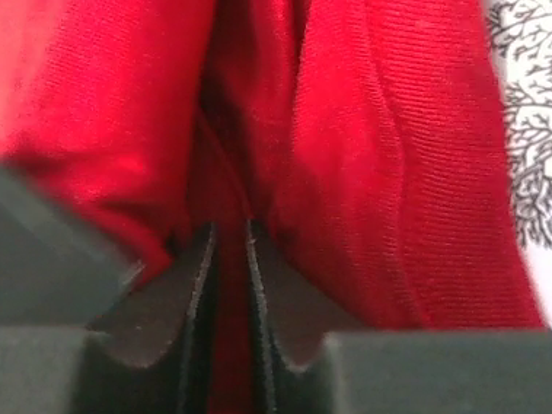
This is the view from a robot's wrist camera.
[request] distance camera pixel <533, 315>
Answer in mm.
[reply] Close to 93 mm.
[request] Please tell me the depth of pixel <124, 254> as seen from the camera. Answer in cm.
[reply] Looks like 9.3 cm.
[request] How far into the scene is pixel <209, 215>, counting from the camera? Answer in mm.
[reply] Roughly 140 mm from the viewpoint.
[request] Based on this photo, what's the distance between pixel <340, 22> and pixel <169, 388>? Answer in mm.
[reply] They're about 69 mm apart.
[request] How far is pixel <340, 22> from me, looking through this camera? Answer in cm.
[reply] It's about 10.2 cm away.
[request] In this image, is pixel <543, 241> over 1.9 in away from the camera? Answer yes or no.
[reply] yes
